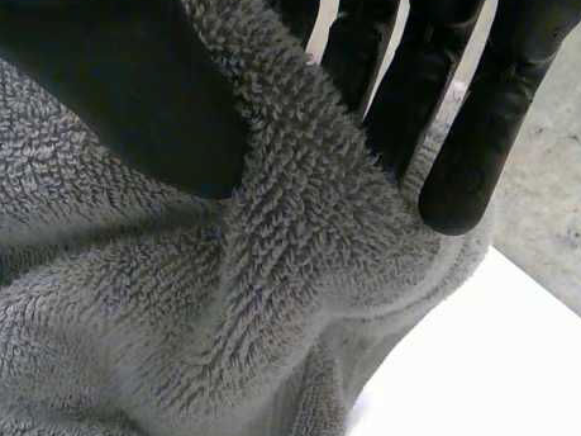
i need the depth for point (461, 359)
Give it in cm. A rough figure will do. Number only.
44
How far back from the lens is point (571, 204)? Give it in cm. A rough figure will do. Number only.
60
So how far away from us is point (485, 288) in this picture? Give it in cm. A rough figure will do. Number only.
56
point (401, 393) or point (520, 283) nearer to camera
point (401, 393)
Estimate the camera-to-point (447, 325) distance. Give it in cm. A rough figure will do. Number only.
47
